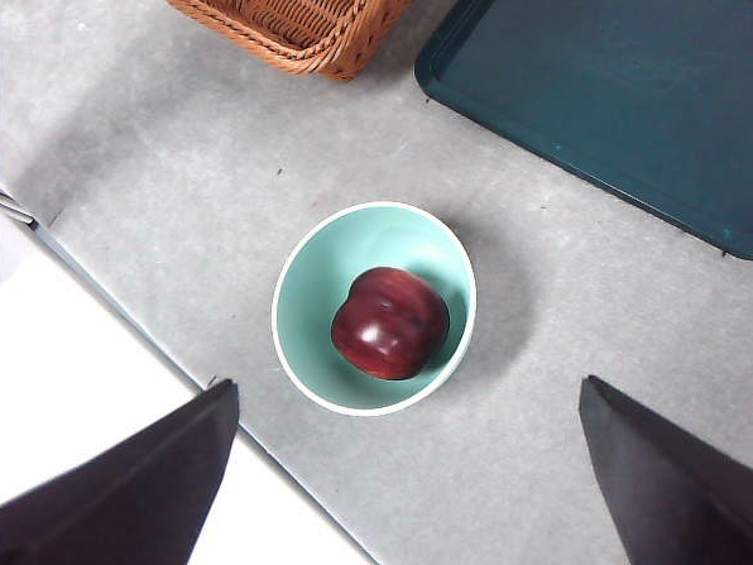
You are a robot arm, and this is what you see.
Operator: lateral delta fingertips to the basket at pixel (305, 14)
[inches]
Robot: left 3.3 in
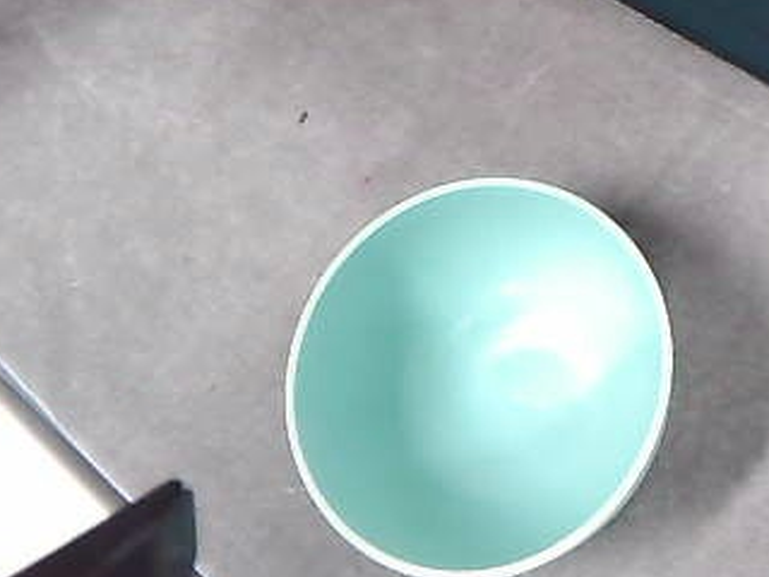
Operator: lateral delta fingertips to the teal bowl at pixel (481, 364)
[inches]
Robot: left 0.5 in
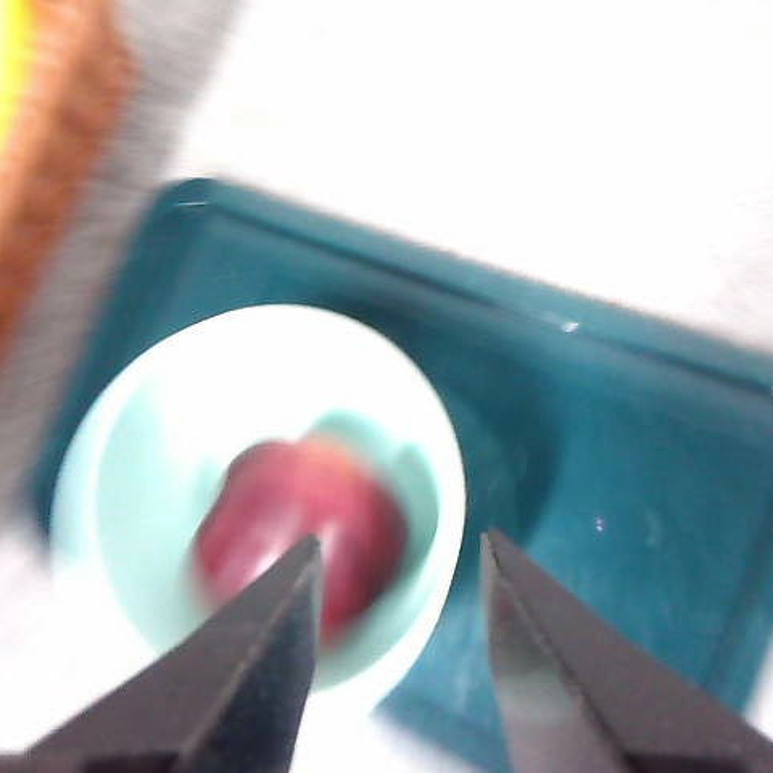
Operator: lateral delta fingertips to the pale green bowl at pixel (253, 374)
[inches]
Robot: left 2.0 in
